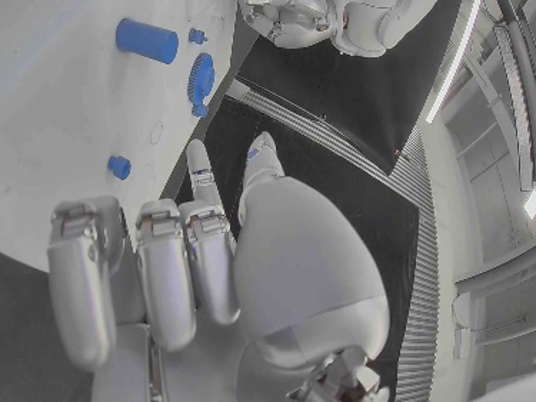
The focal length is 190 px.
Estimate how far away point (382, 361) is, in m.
0.703
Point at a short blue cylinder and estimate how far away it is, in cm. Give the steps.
Location: (149, 42)
Endpoints: (142, 54), (151, 26)
Span in pixels = sqrt((151 - 142)^2 + (54 - 26)^2) = 29 px
Physical span: about 1.5 cm
Distance = focal length * physical span / span in pixels = 190 * 1.5 / 29 = 9.8 cm
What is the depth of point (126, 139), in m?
0.139
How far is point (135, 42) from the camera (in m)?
0.090
